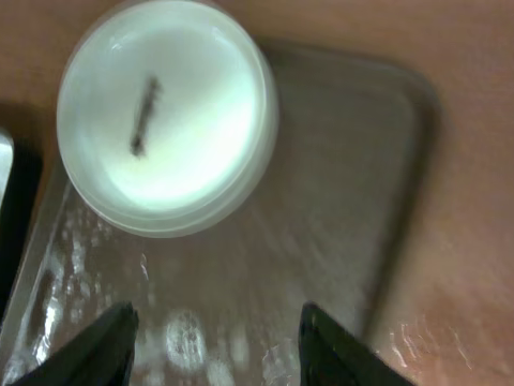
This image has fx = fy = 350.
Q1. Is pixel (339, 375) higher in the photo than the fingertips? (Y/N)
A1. N

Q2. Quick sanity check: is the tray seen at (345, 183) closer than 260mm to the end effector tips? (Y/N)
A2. Y

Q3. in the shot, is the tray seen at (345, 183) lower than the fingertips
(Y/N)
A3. N

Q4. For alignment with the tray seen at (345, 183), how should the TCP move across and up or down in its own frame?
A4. 100mm to the right, 35mm down

